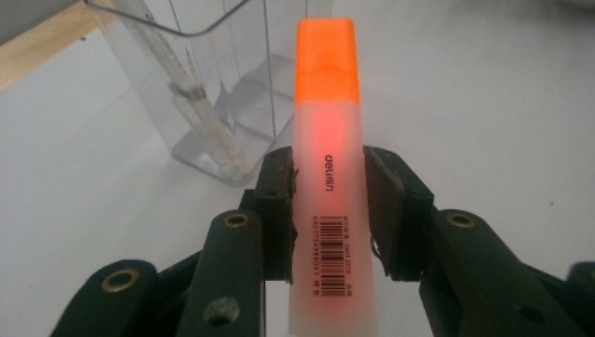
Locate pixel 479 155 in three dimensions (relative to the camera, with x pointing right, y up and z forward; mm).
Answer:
(121, 9, 202)

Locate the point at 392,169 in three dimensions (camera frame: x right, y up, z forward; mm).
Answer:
(25, 0, 82)

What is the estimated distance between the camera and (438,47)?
0.901 feet

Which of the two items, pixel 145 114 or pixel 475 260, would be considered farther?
pixel 145 114

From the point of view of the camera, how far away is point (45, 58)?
0.986ft

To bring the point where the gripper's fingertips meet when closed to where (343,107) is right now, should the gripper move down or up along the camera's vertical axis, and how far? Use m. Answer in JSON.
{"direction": "up", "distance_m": 0.021}

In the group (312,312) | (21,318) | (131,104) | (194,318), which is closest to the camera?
(194,318)

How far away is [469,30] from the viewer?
0.290 meters

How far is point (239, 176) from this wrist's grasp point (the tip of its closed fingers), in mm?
85

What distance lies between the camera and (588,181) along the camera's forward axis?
0.188 meters

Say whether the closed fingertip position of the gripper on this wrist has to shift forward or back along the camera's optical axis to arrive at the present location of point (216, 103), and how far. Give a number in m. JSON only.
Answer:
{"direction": "forward", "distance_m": 0.023}

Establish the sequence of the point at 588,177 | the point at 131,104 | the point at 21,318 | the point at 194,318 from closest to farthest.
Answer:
the point at 194,318 < the point at 21,318 < the point at 588,177 < the point at 131,104

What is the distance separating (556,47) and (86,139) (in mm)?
395

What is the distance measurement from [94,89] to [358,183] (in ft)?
0.803

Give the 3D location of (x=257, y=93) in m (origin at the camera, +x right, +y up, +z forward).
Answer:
(-0.021, 0.039, 0.159)

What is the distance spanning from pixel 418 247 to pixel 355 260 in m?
0.017

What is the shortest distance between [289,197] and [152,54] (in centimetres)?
9.1

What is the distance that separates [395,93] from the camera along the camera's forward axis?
0.238m

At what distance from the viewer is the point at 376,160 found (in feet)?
0.286

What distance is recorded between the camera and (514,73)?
251 mm

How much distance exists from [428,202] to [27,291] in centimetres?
19.3

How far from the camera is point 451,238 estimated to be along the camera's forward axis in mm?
64

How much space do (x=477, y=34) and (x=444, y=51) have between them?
0.048m

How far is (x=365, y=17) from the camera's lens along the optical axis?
307 mm

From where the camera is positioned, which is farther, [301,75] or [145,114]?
[145,114]

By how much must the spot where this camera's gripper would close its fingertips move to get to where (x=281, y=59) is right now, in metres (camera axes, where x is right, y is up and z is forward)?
(-0.019, 0.061, 0.054)
